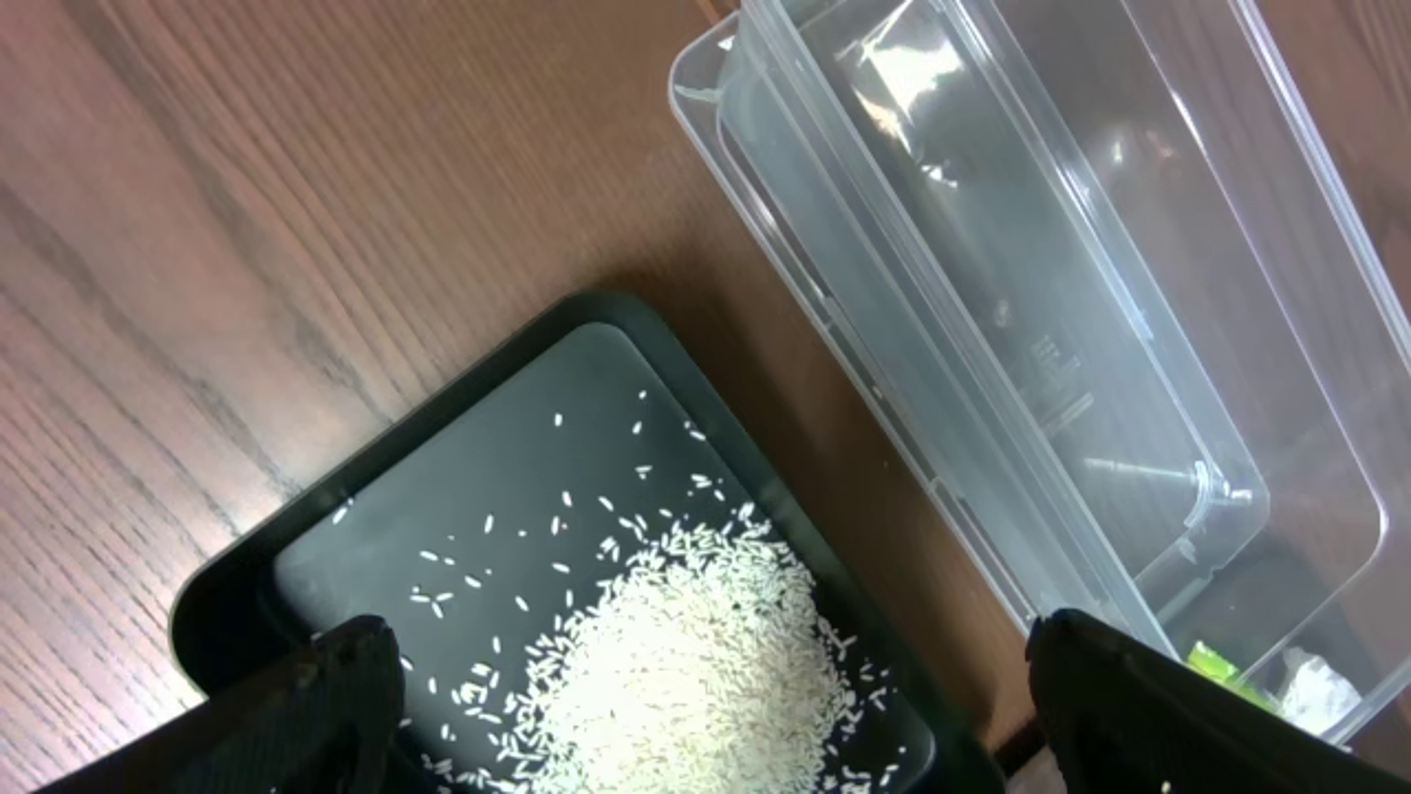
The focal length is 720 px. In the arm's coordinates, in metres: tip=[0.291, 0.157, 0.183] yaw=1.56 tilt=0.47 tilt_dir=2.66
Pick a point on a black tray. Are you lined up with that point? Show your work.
Black tray: pixel (468, 464)
Going straight down, the gripper lands at: (596, 466)
Error right in the picture ~ -0.048 m
Error up in the picture ~ 0.001 m
Picture right, in the arm's axes = (cos(yaw), sin(yaw)) = (cos(1.56), sin(1.56)) = (0.011, 1.000)
Picture up, in the arm's axes = (-sin(yaw), cos(yaw)) = (-1.000, 0.011)
Move = error right * picture right + error up * picture up = -0.048 * (0.011, 1.000) + 0.001 * (-1.000, 0.011) = (-0.002, -0.048) m
Goal = tip + move = (0.291, 0.157) + (-0.002, -0.048) = (0.289, 0.109) m
Length of the move = sqrt((-0.002)**2 + (-0.048)**2) = 0.048 m
Lined up (within 0.02 m)? 0.048 >= 0.02, so no
